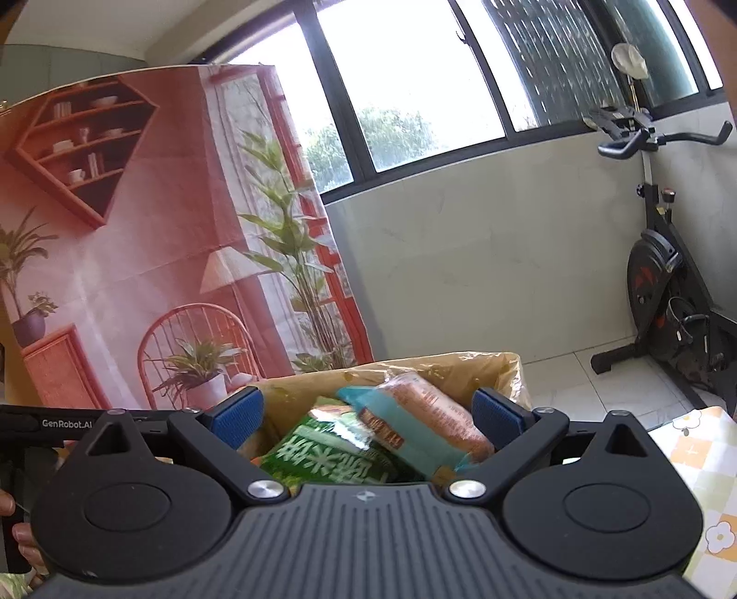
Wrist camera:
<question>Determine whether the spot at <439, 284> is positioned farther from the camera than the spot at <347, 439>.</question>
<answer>Yep</answer>
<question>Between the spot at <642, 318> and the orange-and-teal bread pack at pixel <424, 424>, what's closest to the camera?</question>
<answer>The orange-and-teal bread pack at pixel <424, 424></answer>
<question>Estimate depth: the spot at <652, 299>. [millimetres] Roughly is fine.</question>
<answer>Approx. 894 mm</answer>
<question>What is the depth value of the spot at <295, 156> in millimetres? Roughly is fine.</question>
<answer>Approx. 1286 mm</answer>
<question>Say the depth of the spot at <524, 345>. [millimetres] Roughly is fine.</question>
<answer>Approx. 1472 mm</answer>
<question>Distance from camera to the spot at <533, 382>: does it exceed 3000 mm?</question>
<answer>Nope</answer>
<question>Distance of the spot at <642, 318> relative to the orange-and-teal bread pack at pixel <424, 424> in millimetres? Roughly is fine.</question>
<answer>Approx. 1342 mm</answer>
